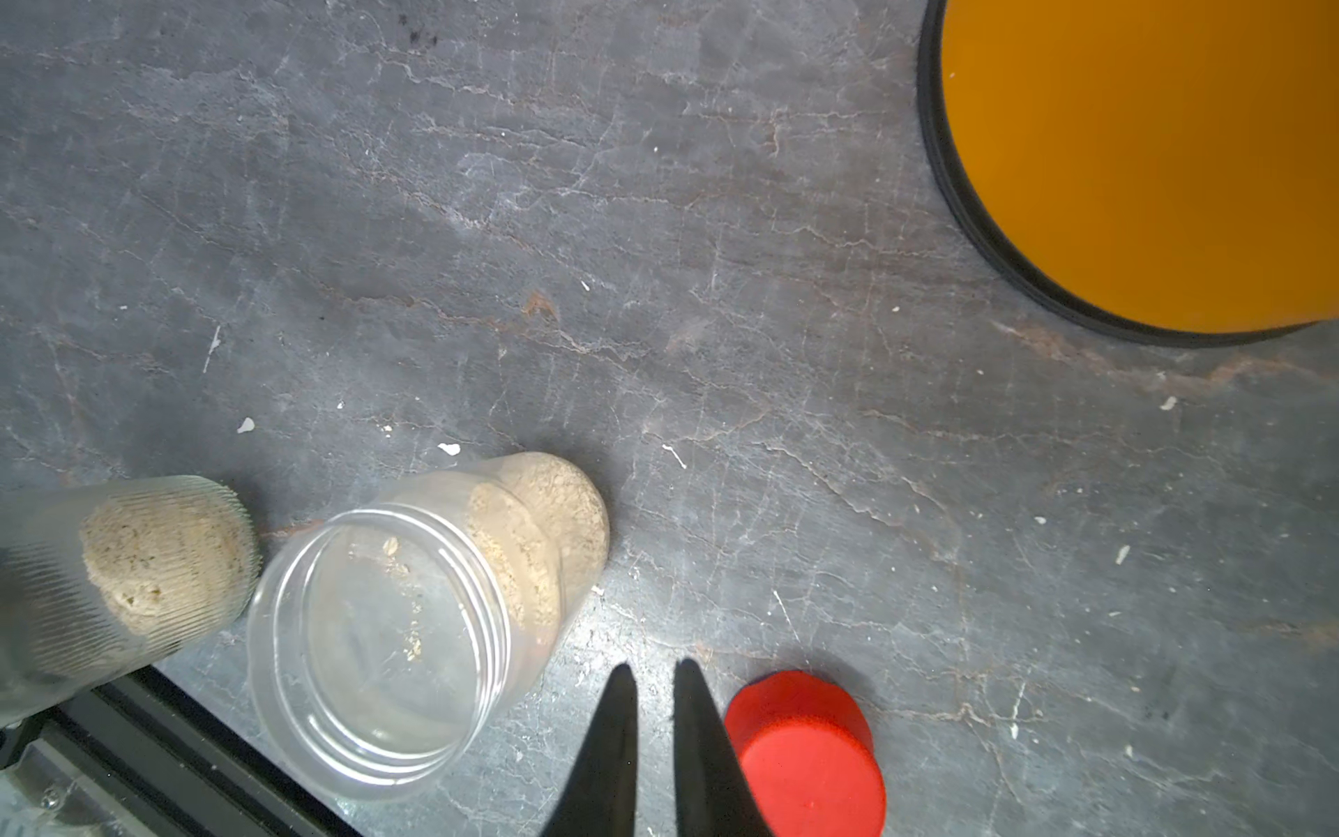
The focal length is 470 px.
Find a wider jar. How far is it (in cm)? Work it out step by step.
Position in the image: (415, 605)
Opposite edges: (337, 515), (514, 701)
Apparent span = sqrt((514 - 337)**2 + (701 - 515)**2) = 257 px
Physical span ~ 6.6 cm
Distance = focal length * physical span / apparent span = 470 * 6.6 / 257 = 12.1 cm
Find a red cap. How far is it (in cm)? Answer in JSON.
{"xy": [797, 727], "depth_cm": 19.6}
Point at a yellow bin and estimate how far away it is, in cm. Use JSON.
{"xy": [1132, 129], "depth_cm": 19.7}
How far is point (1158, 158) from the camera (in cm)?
19.5
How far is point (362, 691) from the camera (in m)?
0.121
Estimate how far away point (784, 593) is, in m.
0.226
